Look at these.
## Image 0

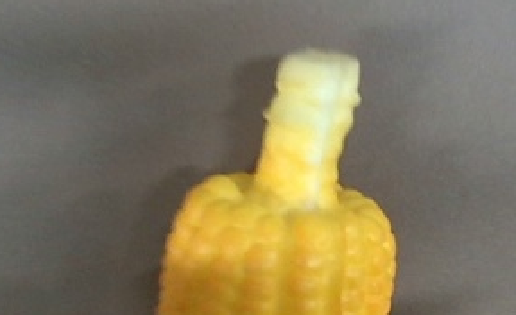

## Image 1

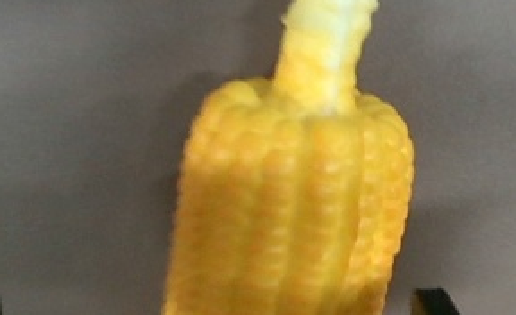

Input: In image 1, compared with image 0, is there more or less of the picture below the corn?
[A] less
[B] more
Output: B
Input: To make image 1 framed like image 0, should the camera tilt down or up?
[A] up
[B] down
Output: A
